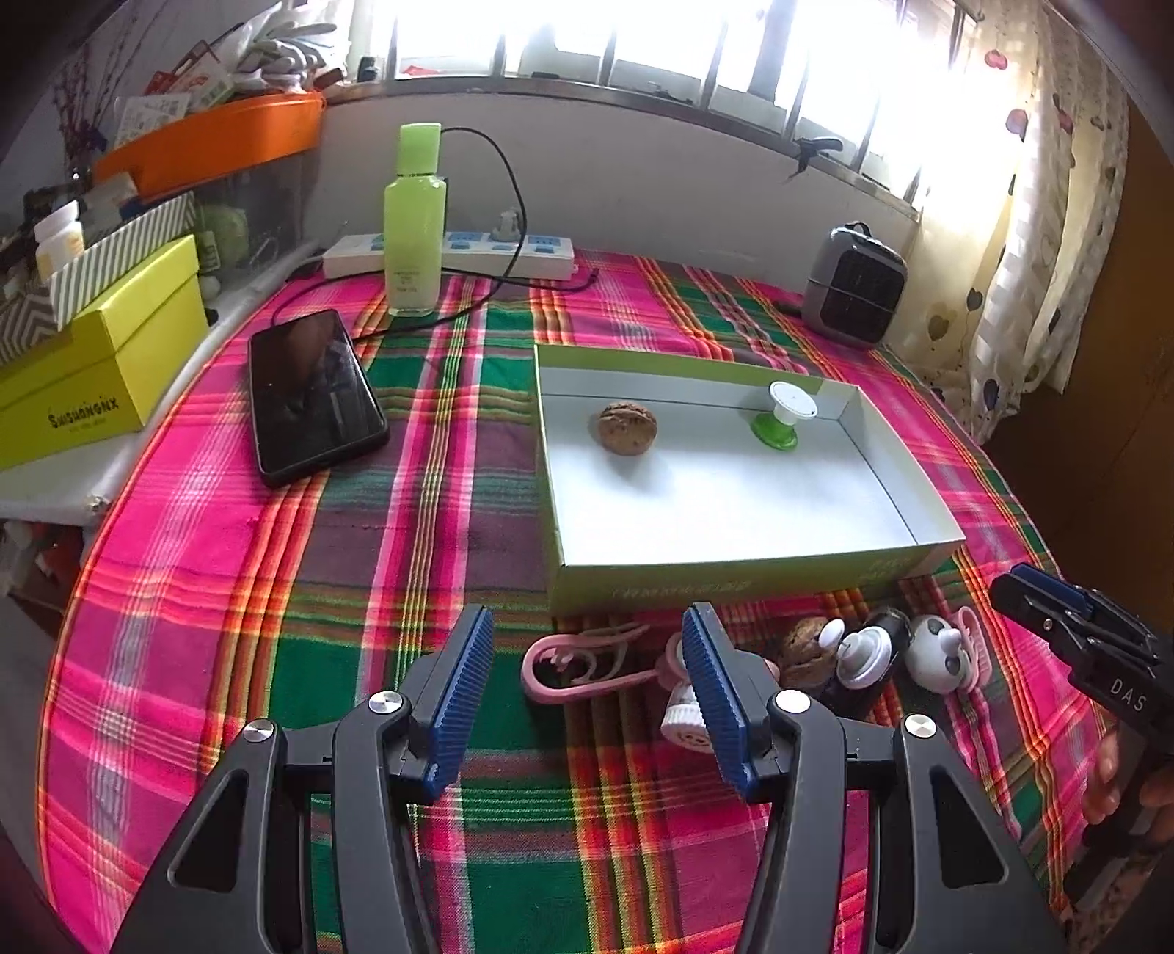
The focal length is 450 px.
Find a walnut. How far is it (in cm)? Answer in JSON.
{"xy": [625, 422], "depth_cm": 22.6}
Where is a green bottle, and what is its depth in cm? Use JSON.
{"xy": [413, 200], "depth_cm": 25.1}
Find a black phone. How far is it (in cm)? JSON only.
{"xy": [315, 409], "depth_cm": 21.4}
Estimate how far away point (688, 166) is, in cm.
48.2
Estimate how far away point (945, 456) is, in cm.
33.0
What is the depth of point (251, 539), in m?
0.166
